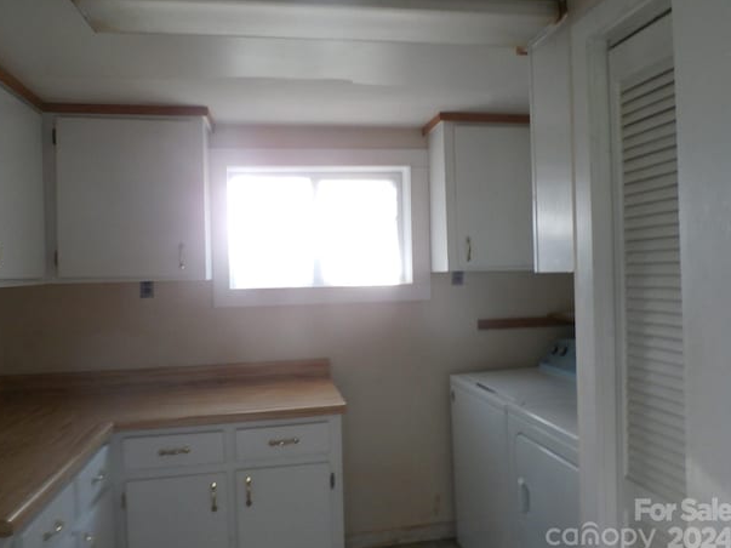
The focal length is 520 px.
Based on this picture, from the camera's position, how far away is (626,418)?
1.25 m

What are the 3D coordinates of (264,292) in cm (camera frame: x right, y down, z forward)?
(-50, 9, 259)

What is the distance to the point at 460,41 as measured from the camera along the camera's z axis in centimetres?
148

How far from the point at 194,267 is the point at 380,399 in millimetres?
1155

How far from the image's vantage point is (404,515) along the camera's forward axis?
2710 mm

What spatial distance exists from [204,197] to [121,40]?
2.81 feet

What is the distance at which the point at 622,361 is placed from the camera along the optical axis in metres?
1.25

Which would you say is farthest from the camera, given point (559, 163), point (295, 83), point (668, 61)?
point (295, 83)

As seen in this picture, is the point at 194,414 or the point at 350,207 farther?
the point at 350,207

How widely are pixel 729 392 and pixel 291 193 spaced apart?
2.24 m

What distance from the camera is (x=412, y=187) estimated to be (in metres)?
2.70

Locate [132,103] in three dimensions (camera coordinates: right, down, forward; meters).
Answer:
(-1.00, -0.73, 2.23)

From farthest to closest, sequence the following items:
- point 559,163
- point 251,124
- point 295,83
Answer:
point 251,124 > point 295,83 > point 559,163

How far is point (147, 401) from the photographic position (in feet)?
7.37

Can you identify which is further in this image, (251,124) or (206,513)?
(251,124)

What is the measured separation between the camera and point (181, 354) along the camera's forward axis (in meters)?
2.54

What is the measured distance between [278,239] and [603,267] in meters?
1.79

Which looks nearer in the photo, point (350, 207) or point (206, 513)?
point (206, 513)

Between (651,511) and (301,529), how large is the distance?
140 centimetres

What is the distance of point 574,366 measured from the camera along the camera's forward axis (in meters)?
2.46

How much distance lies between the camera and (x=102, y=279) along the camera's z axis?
2235mm

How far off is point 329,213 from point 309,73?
104 centimetres

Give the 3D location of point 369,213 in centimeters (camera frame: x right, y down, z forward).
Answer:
(2, -32, 278)
